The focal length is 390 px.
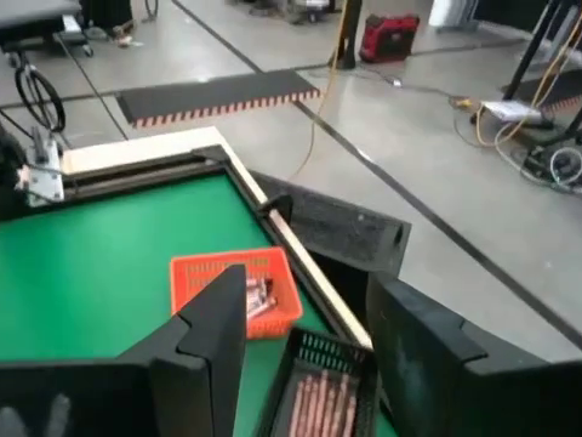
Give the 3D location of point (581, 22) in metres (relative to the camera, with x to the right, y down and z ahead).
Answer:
(1.612, -1.090, 2.248)

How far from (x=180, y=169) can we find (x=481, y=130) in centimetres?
267.2

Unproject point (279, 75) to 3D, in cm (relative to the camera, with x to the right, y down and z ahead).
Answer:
(-9.6, -114.2, 314.7)

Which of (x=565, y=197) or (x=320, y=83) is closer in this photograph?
(x=565, y=197)

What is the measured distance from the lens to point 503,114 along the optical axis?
2711 mm

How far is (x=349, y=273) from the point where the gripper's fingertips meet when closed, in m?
0.906

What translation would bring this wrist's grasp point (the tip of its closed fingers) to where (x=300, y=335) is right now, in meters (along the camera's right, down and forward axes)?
(0.005, 0.120, 0.357)

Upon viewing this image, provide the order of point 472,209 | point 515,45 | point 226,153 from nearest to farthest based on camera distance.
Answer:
1. point 226,153
2. point 472,209
3. point 515,45

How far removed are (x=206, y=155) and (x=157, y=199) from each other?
0.139 m

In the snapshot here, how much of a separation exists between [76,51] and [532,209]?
11.417 ft

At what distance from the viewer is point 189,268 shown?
1.691ft

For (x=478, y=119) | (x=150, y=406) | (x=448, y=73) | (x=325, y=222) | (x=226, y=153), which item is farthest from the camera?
(x=448, y=73)

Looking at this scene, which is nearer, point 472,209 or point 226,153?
point 226,153

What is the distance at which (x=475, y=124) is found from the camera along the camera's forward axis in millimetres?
2889

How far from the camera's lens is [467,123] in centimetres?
293.1

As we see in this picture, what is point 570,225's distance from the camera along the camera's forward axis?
213.1 centimetres

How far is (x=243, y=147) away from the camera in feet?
7.770

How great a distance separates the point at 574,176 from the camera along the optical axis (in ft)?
7.718

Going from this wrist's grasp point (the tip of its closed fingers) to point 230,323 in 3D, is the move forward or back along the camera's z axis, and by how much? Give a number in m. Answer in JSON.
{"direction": "back", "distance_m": 0.030}

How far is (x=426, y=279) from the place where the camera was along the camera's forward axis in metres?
1.737

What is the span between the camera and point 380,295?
0.302ft

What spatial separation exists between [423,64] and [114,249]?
3.805 meters

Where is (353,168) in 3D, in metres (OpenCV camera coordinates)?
(0.364, -0.296, 2.333)

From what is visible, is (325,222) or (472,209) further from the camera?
(472,209)

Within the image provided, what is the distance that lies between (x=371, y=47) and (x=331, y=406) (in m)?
3.522

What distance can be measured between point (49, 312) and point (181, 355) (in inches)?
20.88

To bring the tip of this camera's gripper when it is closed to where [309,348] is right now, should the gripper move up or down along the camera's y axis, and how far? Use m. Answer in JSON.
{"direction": "down", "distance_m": 0.137}
